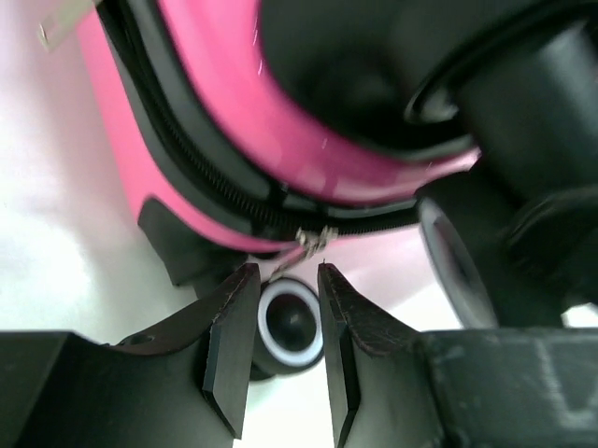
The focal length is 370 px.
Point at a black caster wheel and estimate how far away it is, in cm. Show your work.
Pixel: (290, 341)
Opposite edges: (287, 277), (287, 374)
Size in the image = 374 - 277 = 97 px
Real size ≈ 5.2 cm
Depth = focal length × real size / size in the image = 370 × 5.2 / 97 = 19.8 cm
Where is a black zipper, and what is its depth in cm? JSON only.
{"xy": [117, 18], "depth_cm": 12.0}
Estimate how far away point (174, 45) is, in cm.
10.3
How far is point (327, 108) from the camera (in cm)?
9.5
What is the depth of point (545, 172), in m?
0.066
